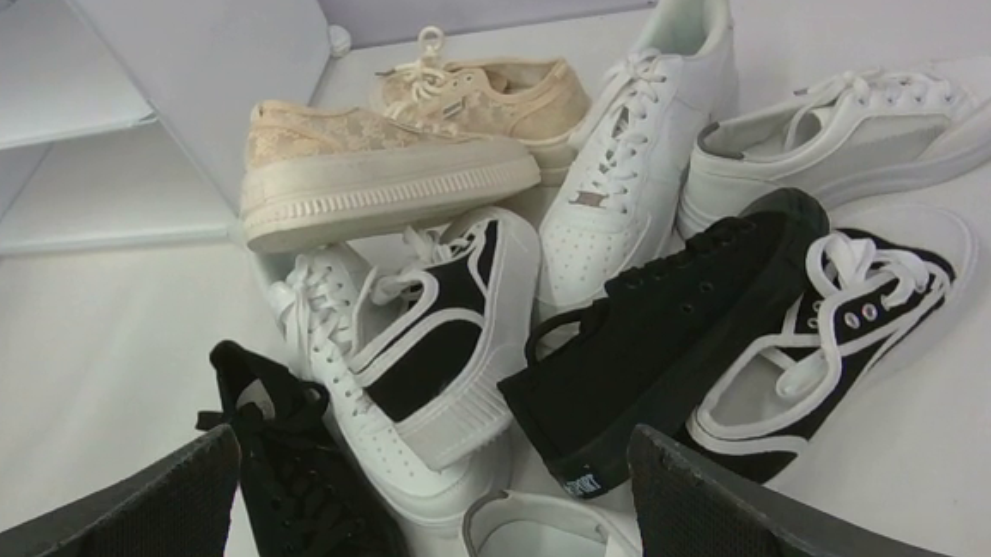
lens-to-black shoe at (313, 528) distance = 41.5 cm.
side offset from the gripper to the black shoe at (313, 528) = Left: 7.5 cm.
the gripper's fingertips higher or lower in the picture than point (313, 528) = Higher.
